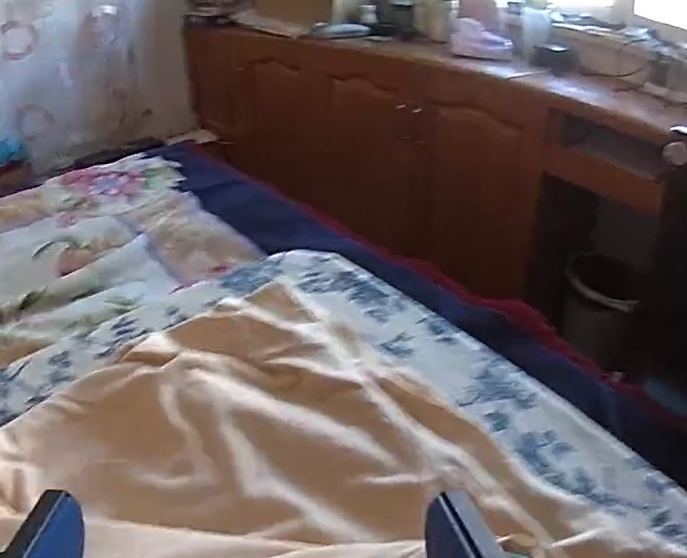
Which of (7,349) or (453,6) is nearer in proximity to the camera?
(7,349)

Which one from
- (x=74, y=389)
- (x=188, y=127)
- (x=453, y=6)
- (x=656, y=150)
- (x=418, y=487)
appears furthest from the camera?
(x=188, y=127)

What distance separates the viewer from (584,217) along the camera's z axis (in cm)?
152.1

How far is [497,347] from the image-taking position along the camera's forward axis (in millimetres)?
817

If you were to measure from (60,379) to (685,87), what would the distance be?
1521mm

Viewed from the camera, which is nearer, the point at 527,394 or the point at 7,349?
the point at 527,394

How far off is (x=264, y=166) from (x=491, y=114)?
37.49 inches

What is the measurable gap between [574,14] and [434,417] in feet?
5.295

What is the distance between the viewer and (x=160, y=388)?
313 millimetres

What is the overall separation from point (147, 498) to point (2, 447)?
0.095m

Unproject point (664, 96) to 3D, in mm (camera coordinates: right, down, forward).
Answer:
(831, -484, 1297)

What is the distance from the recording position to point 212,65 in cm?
203.7

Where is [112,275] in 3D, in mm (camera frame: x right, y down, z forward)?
(-397, -12, 965)

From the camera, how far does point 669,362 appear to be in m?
0.814

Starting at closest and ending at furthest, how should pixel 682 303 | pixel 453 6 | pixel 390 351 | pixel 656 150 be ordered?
pixel 390 351, pixel 682 303, pixel 656 150, pixel 453 6

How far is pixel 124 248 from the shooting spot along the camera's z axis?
1.048 meters

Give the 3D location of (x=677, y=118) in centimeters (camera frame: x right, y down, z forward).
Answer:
(76.9, -38.4, 115.6)

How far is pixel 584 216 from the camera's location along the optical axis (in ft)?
4.965

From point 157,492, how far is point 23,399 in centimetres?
13.3

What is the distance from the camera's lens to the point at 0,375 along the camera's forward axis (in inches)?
13.78

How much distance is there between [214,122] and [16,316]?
4.808 ft

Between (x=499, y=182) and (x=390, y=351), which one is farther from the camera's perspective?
(x=499, y=182)

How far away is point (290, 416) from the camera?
0.309 meters
